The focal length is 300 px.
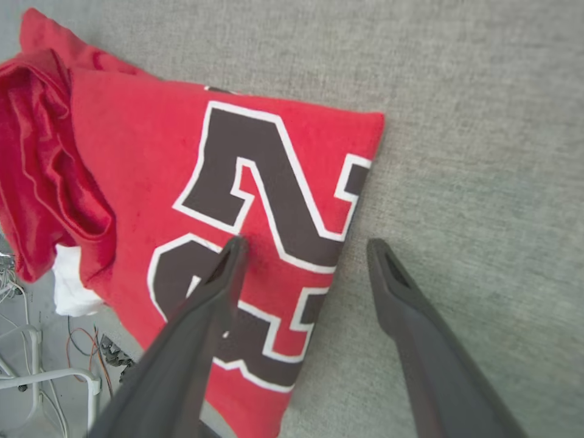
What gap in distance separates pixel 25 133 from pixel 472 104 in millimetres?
187

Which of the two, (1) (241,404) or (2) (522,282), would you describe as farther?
(1) (241,404)

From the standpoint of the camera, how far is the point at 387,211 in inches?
4.15

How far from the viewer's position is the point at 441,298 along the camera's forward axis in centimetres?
10.0

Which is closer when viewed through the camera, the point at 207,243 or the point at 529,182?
the point at 529,182

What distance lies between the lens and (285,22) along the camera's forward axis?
0.391 feet

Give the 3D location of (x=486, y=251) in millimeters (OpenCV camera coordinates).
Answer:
(61, 10, 92)

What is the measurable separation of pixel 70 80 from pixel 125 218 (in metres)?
0.072

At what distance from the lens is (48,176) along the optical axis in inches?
5.63

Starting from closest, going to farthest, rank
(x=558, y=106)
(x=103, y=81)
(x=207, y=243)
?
(x=558, y=106) → (x=207, y=243) → (x=103, y=81)

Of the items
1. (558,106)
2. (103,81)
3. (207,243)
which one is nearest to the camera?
(558,106)

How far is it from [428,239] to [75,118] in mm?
162

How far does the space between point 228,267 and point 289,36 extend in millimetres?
94

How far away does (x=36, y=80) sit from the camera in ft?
0.448

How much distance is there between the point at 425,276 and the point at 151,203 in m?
0.111

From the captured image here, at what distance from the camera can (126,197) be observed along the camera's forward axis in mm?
134

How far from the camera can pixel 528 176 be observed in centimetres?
8.5

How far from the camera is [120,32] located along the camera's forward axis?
0.173m

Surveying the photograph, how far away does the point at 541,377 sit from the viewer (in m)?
0.088

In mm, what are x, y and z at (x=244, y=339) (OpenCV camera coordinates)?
(-17, 43, 107)

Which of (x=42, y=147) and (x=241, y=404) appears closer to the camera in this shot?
(x=241, y=404)

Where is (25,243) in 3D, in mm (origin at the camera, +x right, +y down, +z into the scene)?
(-133, 12, 146)

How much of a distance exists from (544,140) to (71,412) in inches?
84.29
